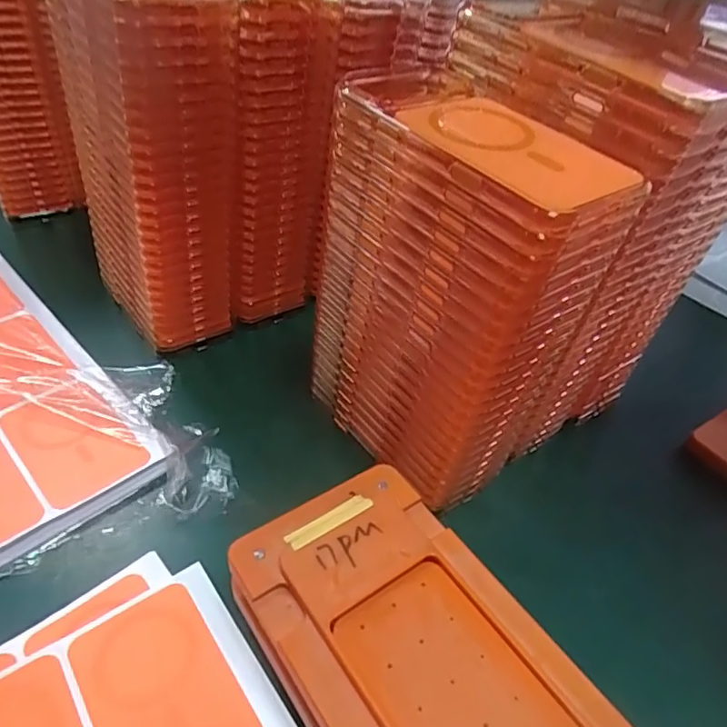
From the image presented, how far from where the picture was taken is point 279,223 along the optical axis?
497 millimetres

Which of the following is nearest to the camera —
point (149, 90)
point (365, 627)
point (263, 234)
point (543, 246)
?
point (543, 246)

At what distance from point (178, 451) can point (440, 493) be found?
0.628ft

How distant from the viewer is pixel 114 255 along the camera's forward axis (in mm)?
521

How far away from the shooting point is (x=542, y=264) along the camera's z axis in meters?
0.26

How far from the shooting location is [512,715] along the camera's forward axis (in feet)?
0.83

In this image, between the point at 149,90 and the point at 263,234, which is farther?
the point at 263,234

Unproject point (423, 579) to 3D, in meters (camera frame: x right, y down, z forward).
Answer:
(0.032, 0.114, 0.298)

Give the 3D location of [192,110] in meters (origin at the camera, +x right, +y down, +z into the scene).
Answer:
(-0.117, -0.173, 0.384)

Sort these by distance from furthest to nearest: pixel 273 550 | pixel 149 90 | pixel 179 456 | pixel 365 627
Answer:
pixel 179 456
pixel 149 90
pixel 273 550
pixel 365 627

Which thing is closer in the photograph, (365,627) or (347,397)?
(365,627)

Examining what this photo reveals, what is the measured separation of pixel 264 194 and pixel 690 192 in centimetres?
31.2

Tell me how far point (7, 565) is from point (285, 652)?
19.7 cm

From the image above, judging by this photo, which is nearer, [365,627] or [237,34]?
[365,627]

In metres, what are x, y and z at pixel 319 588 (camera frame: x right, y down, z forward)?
(-0.023, 0.115, 0.288)

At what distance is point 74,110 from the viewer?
0.45 meters

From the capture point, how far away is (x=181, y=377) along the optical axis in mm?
487

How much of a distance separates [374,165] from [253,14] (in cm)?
18.0

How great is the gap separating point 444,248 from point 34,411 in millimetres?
337

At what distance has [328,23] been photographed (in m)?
0.41

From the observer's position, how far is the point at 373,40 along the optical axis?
1.444ft

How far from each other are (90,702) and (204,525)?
112mm

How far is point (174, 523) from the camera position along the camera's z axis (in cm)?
37.9
